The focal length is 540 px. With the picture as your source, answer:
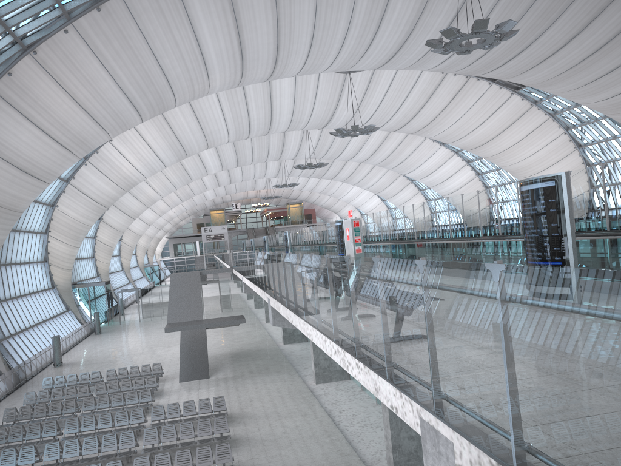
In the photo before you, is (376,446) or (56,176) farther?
(56,176)

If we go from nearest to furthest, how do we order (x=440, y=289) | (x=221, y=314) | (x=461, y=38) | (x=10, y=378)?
(x=440, y=289)
(x=461, y=38)
(x=10, y=378)
(x=221, y=314)

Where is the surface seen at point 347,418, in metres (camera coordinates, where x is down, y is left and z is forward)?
(6.47, -1.30, 18.72)

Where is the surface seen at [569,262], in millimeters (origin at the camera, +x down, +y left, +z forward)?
(414, -3642, 7573)

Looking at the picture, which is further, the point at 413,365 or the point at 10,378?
the point at 10,378

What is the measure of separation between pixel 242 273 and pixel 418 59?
19.4 m

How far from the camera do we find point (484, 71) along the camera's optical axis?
36.2 metres

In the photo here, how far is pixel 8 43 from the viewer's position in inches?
829

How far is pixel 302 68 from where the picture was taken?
32.7 meters

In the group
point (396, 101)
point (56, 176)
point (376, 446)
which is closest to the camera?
point (376, 446)

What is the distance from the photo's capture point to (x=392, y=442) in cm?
1369

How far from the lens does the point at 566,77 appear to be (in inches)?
1383

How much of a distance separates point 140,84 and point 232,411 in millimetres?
16557

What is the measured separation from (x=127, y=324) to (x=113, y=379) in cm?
2450

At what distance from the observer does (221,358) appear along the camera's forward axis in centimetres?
3032

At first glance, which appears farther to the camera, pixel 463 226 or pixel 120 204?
pixel 120 204

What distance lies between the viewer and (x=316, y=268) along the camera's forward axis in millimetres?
7140

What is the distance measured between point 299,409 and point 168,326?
25.6 ft

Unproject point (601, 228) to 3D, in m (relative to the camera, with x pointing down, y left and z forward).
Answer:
(-0.09, -5.73, 10.60)

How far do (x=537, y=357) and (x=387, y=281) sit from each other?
198 centimetres

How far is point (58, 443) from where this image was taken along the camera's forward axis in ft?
53.0

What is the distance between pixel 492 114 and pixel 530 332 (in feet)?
164

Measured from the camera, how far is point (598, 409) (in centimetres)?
206
